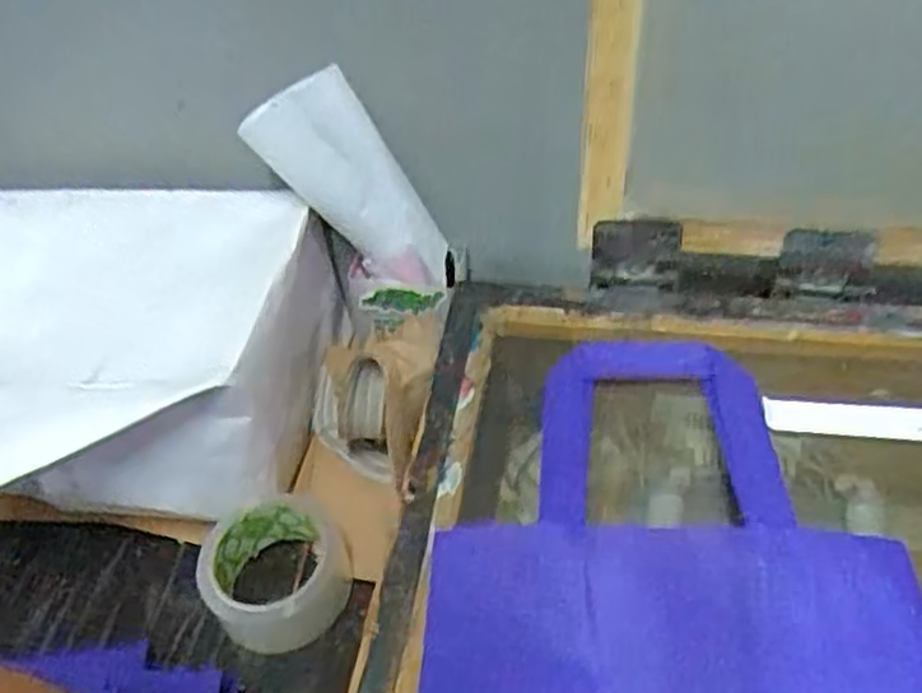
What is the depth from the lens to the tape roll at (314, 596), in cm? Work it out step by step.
Edge pixels: (277, 495), (277, 654)
True span across the line of sight ≈ 11.5 cm
Span in pixels = 654 − 495 = 159 px
Focal length ≈ 860 px
Depth = focal length × true span / span in pixels = 860 × 11.5 / 159 = 62.2 cm
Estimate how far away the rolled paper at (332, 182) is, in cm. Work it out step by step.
Edge pixels: (298, 80), (439, 301)
True span across the line of sight ≈ 20.9 cm
Span in pixels = √((439 − 298)² + (301 − 80)²) = 262 px
Depth = focal length × true span / span in pixels = 860 × 20.9 / 262 = 68.6 cm
